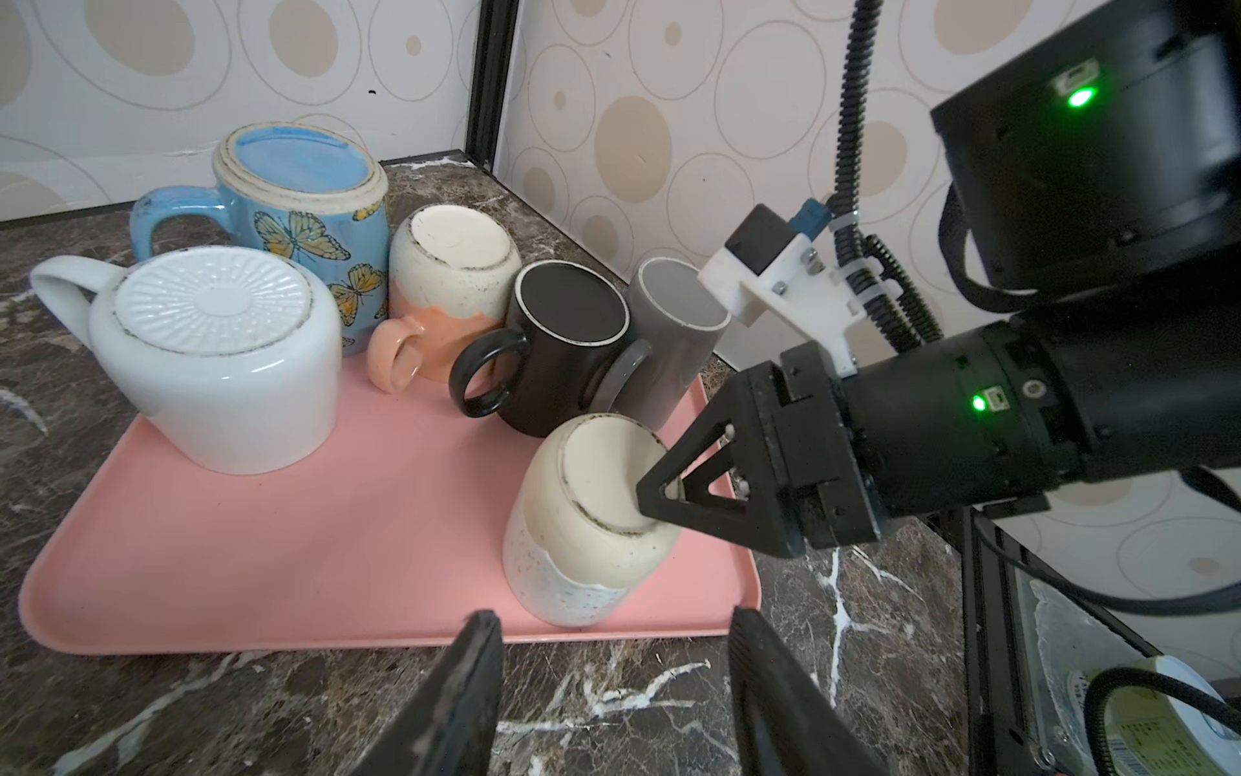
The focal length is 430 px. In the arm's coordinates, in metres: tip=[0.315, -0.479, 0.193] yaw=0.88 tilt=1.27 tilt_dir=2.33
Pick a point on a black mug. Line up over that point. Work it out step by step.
Black mug: pixel (566, 354)
Going straight down, the gripper lands at: (486, 757)
Offset right in the picture ≈ 0.002 m
Offset up in the picture ≈ 0.175 m
Picture right, in the arm's axes = (cos(yaw), sin(yaw)) = (cos(0.88), sin(0.88)) = (0.637, 0.771)
Picture up, in the arm's axes = (-sin(yaw), cos(yaw)) = (-0.771, 0.637)
Move = offset right × picture right + offset up × picture up = 0.002 × (0.637, 0.771) + 0.175 × (-0.771, 0.637) = (-0.134, 0.113) m
Goal = tip + move = (0.315, -0.479) + (-0.134, 0.113) = (0.181, -0.366) m
Length of the move = √((-0.134)² + 0.113²) = 0.175 m
Lined up already (within 0.02 m)? 0.175 ≥ 0.02, so no
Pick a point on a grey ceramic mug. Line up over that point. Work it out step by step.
Grey ceramic mug: pixel (678, 316)
Going straight down, the gripper lands at: (486, 757)
Offset right in the picture ≈ 0.069 m
Offset up in the picture ≈ 0.206 m
Picture right, in the arm's axes = (cos(yaw), sin(yaw)) = (cos(0.88), sin(0.88)) = (0.637, 0.771)
Picture up, in the arm's axes = (-sin(yaw), cos(yaw)) = (-0.771, 0.637)
Move = offset right × picture right + offset up × picture up = 0.069 × (0.637, 0.771) + 0.206 × (-0.771, 0.637) = (-0.115, 0.184) m
Goal = tip + move = (0.315, -0.479) + (-0.115, 0.184) = (0.200, -0.295) m
Length of the move = √((-0.115)² + 0.184²) = 0.217 m
Lined up already (within 0.02 m)? 0.217 ≥ 0.02, so no
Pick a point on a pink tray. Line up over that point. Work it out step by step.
Pink tray: pixel (342, 551)
Going straight down, the gripper lands at: (486, 757)
Offset right in the picture ≈ -0.094 m
Offset up in the picture ≈ 0.081 m
Picture right, in the arm's axes = (cos(yaw), sin(yaw)) = (cos(0.88), sin(0.88)) = (0.637, 0.771)
Picture up, in the arm's axes = (-sin(yaw), cos(yaw)) = (-0.771, 0.637)
Move = offset right × picture right + offset up × picture up = -0.094 × (0.637, 0.771) + 0.081 × (-0.771, 0.637) = (-0.122, -0.021) m
Goal = tip + move = (0.315, -0.479) + (-0.122, -0.021) = (0.193, -0.500) m
Length of the move = √((-0.122)² + (-0.021)²) = 0.124 m
Lined up already (within 0.02 m)? 0.124 ≥ 0.02, so no
